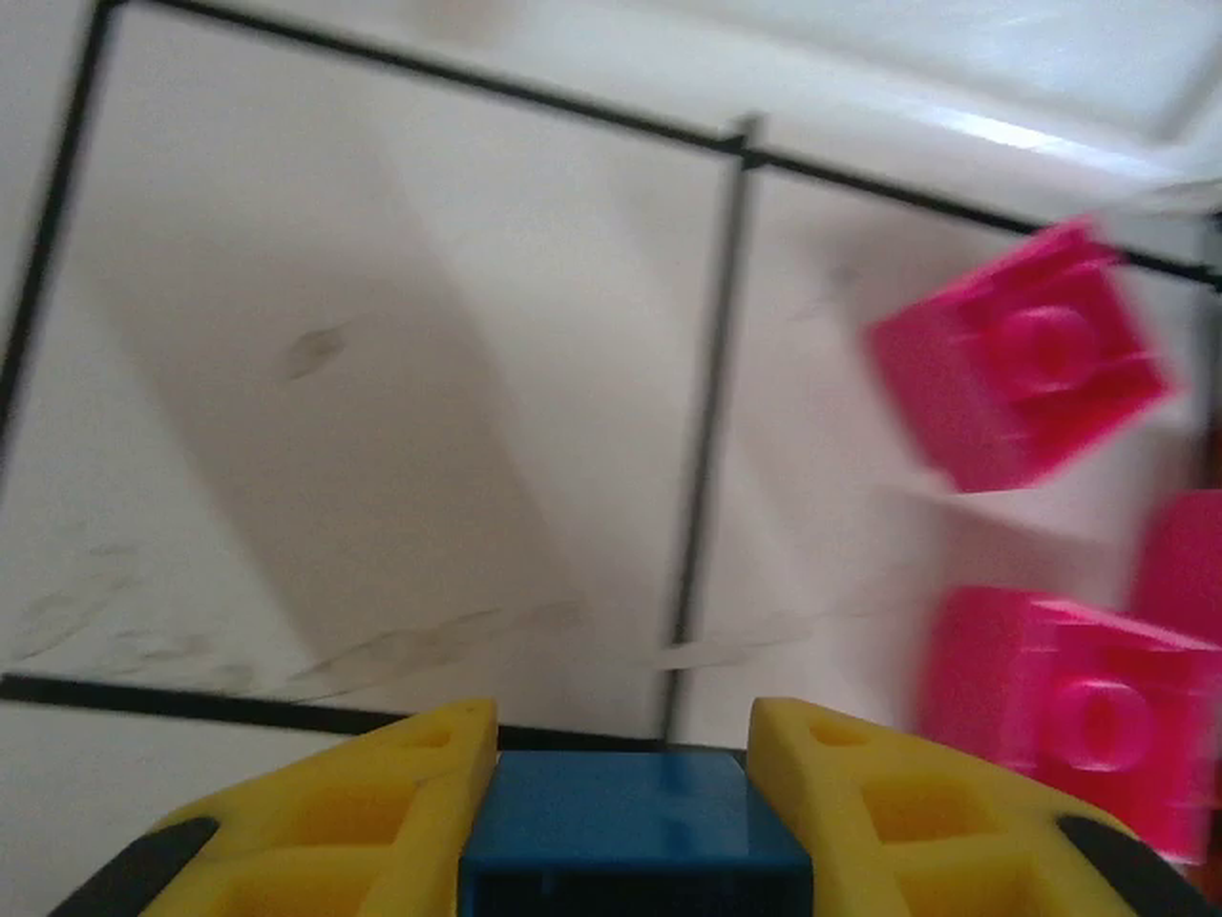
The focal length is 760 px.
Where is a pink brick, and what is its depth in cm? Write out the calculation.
Position in the image: (1020, 363)
Edge pixels: (975, 273), (1075, 454)
Span in pixels = √((1075 - 975)² + (454 - 273)²) = 207 px
Physical span ≈ 3.1 cm
Distance = focal length · physical span / span in pixels = 760 · 3.1 / 207 = 11.4 cm
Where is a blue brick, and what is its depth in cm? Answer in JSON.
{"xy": [583, 831], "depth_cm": 7.2}
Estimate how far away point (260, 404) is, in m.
0.109
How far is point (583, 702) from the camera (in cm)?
11.5
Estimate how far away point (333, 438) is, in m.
0.111
